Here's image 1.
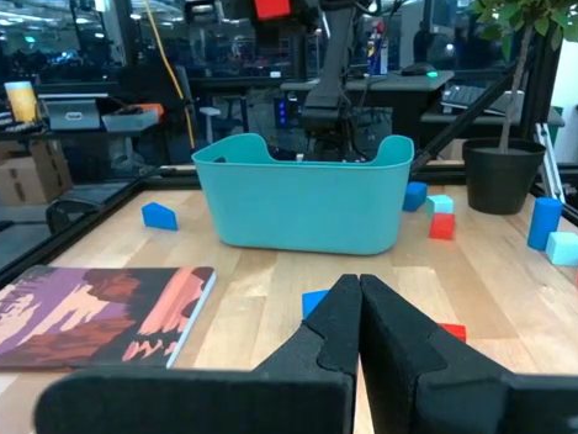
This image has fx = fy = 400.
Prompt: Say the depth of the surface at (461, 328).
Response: About 0.35 m.

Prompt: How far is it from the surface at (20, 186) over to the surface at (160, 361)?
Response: Roughly 3.75 m.

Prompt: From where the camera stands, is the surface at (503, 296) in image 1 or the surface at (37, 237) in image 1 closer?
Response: The surface at (503, 296) in image 1 is closer.

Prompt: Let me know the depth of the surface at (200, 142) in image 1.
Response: It's roughly 3.12 m from the lens.

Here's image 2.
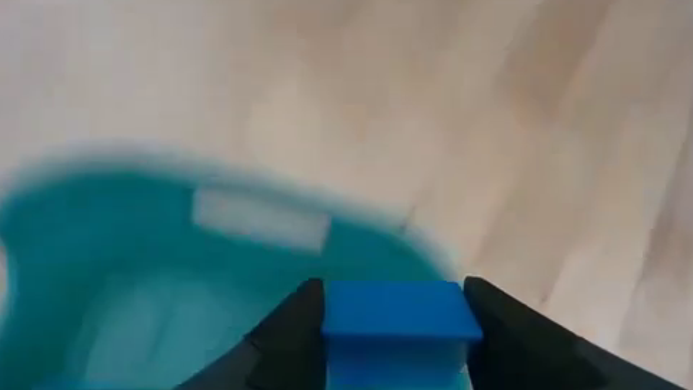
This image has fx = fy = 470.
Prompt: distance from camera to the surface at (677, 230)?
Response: The surface at (677, 230) sits about 0.37 m away.

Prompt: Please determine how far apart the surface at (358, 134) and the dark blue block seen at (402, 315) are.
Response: It comes to 0.25 m.

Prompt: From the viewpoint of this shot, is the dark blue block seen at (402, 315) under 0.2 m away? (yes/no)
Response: yes

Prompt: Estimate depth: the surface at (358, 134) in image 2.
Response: Looks like 0.33 m.

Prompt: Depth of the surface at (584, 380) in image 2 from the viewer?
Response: The depth is 0.06 m.

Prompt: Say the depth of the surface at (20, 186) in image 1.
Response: That's 3.43 m.

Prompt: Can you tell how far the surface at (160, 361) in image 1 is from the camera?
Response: It's roughly 0.34 m from the lens.

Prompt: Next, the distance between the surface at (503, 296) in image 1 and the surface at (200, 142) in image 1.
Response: approx 2.94 m

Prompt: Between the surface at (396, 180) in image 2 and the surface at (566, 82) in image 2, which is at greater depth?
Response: I think the surface at (566, 82) in image 2.

